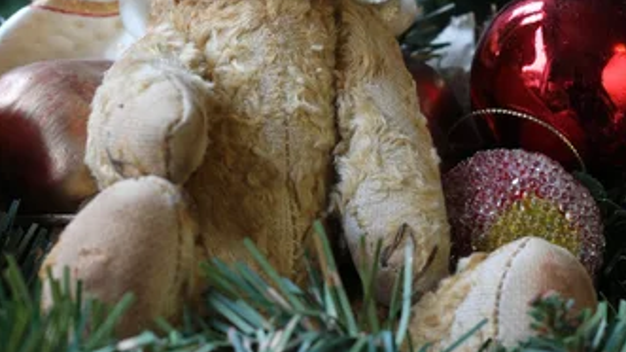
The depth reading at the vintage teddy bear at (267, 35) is 61 centimetres.
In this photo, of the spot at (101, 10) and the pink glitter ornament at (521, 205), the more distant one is the spot at (101, 10).
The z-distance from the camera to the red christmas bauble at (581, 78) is 67 centimetres.
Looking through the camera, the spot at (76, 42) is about 73 centimetres away.
